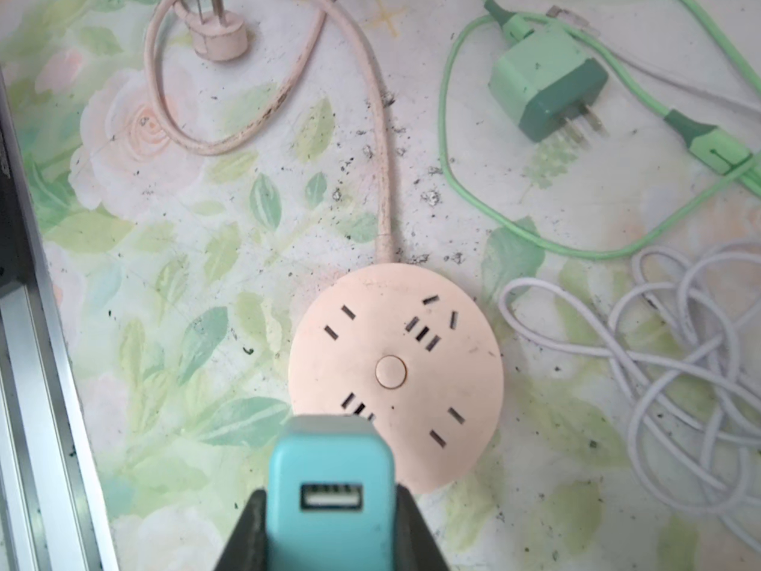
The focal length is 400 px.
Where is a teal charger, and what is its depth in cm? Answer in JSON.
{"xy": [331, 502], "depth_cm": 7.7}
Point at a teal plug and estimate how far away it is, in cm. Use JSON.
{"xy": [547, 82], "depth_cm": 21.2}
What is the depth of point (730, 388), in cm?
18.1
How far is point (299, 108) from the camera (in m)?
0.266
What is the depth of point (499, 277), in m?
0.220
